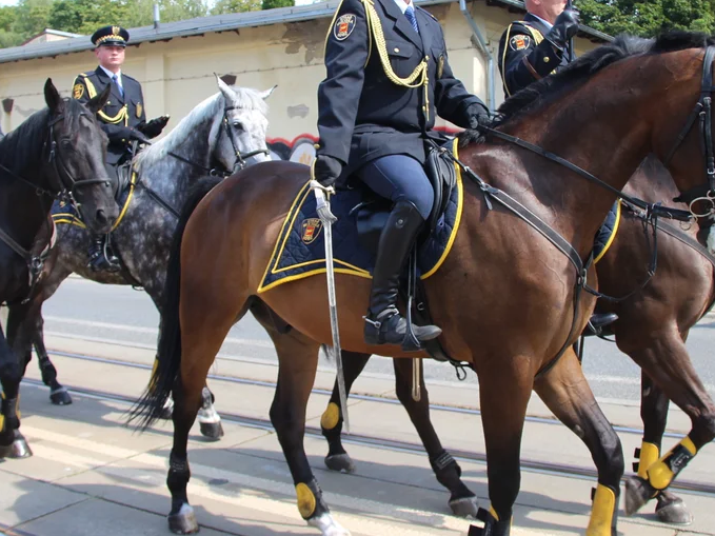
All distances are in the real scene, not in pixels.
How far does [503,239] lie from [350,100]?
3.04ft

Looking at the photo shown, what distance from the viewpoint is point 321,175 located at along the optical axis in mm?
3777

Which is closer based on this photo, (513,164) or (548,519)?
(513,164)

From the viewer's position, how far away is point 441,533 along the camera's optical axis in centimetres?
473

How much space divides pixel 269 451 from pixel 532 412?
2.09 meters

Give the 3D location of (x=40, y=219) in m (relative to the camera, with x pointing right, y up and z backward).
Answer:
(-2.30, 0.35, -6.43)

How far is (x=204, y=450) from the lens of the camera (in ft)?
20.8

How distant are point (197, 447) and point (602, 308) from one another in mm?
3160

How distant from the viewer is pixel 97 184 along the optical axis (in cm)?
600

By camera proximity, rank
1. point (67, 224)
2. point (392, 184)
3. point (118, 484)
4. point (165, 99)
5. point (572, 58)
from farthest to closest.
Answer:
point (165, 99) → point (67, 224) → point (118, 484) → point (572, 58) → point (392, 184)

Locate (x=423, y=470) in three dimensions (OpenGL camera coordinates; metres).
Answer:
(0.43, -1.32, -5.78)

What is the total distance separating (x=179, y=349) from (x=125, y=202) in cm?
257

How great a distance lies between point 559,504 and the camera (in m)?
5.03

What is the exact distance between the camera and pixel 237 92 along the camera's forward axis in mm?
7218

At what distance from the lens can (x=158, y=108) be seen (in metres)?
24.0

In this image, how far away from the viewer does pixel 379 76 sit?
4119 mm

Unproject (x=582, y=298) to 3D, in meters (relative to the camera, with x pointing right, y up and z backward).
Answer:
(0.99, -0.13, -3.86)

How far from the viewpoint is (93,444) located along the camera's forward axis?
21.5 ft

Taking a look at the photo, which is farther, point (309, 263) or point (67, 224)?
point (67, 224)

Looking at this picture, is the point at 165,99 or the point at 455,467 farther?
the point at 165,99

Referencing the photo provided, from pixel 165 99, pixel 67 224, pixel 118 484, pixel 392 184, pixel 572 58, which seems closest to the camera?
pixel 392 184

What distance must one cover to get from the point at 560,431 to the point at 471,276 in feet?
9.72

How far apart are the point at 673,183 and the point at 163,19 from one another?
239ft
